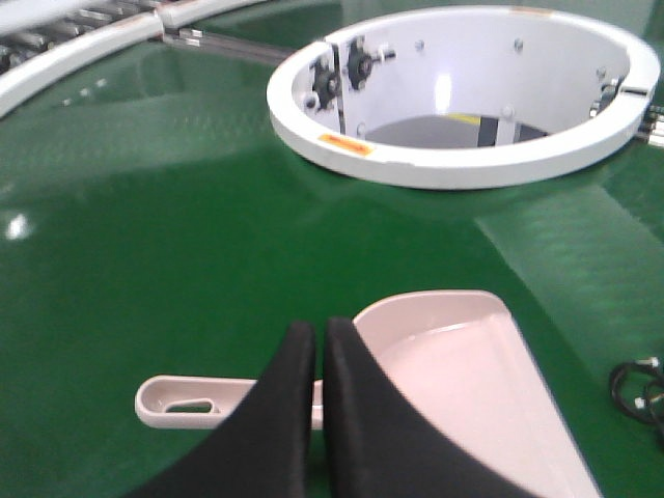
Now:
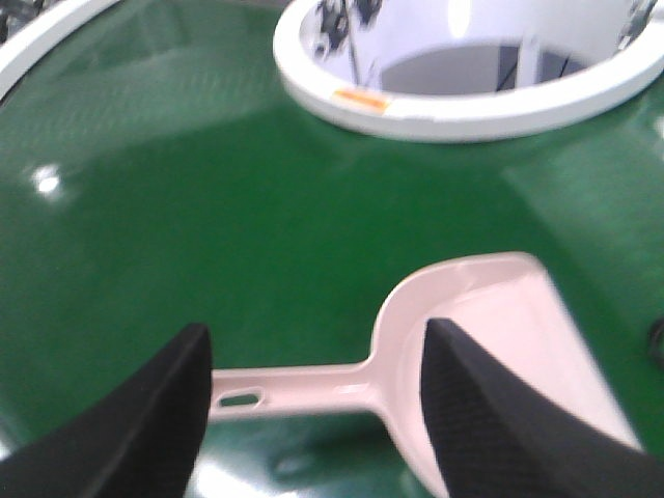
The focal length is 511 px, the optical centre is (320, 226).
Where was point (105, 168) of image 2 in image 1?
[85, 193]
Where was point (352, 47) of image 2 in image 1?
[341, 107]
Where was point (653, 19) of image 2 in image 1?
[622, 92]
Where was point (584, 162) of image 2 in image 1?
[553, 215]
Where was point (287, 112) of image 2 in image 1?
[272, 154]
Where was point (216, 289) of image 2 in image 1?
[181, 313]
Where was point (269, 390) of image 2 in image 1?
[221, 401]
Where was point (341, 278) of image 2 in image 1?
[310, 308]
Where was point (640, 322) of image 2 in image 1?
[604, 366]
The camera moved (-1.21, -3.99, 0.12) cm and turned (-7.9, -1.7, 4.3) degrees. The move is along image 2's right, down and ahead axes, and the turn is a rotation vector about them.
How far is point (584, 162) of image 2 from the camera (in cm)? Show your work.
In image 1: (553, 215)
Lens distortion: small
With the camera's turn undone = (553, 215) rotated by (7.9, 1.7, -4.3) degrees = (571, 125)
Shift in y = 125 − 162 = -37 px
Pixels from centre = 125 − 226 = -101 px
Depth = (focal length × move down − pixels from centre × move ahead) ÷ shift = (511 × (-3.99) − (-101) × 0.12) ÷ (-37) = (-2038.89 − (-12.12)) ÷ (-37) = -2026.77 ÷ (-37) = 54.8 cm
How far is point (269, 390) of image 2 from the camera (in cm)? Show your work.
In image 1: (221, 401)
Lens distortion: small
With the camera's turn undone = (221, 401) rotated by (7.9, 1.7, -4.3) degrees = (250, 331)
Shift in y = 331 − 390 = -59 px
Pixels from centre = 331 − 226 = 105 px
Depth = (focal length × move down − pixels from centre × move ahead) ÷ shift = (511 × (-3.99) − 105 × 0.12) ÷ (-59) = (-2038.89 − 12.6) ÷ (-59) = -2051.49 ÷ (-59) = 34.8 cm
